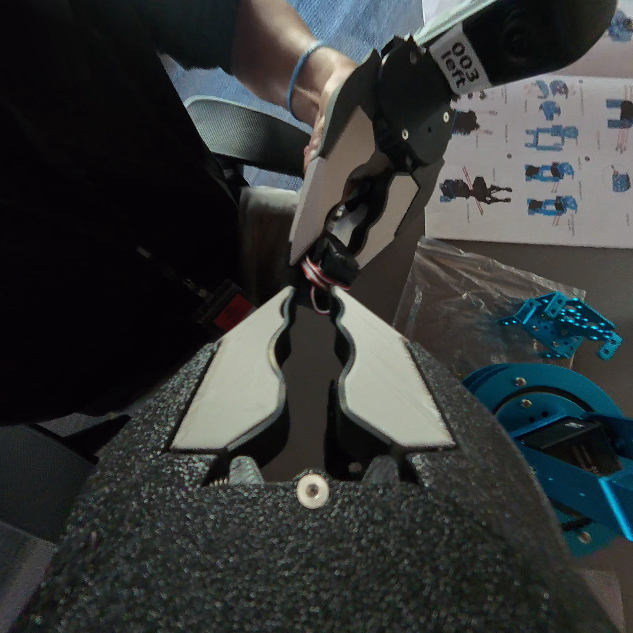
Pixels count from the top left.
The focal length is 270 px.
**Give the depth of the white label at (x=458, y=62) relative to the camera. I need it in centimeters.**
Its depth is about 16.2 cm.

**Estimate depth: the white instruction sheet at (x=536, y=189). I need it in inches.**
Roughly 11.6 in from the viewpoint.

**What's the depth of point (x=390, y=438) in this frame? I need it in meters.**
Roughly 0.065 m.

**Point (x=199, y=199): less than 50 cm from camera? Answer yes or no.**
yes

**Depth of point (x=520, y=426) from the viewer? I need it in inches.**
Maybe 7.2 in.

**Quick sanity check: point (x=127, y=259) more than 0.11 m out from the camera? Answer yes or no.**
yes

